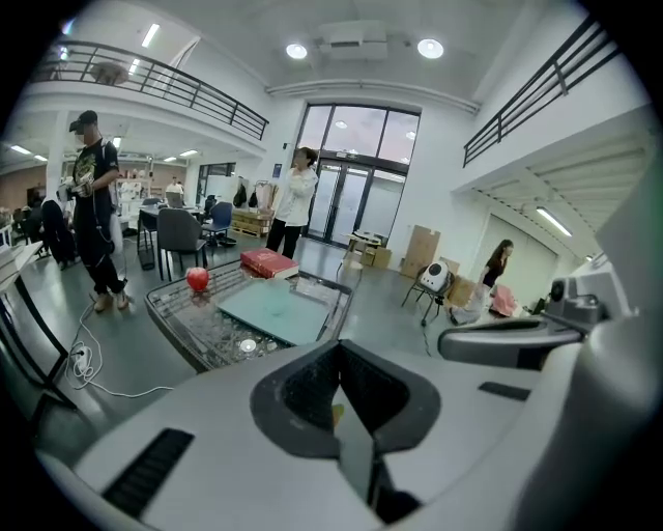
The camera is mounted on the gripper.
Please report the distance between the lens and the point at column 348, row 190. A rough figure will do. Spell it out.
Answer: Four hundred fourteen centimetres.
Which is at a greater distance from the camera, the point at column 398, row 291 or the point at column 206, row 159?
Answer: The point at column 206, row 159.
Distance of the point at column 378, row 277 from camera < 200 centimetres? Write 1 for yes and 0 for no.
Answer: 0
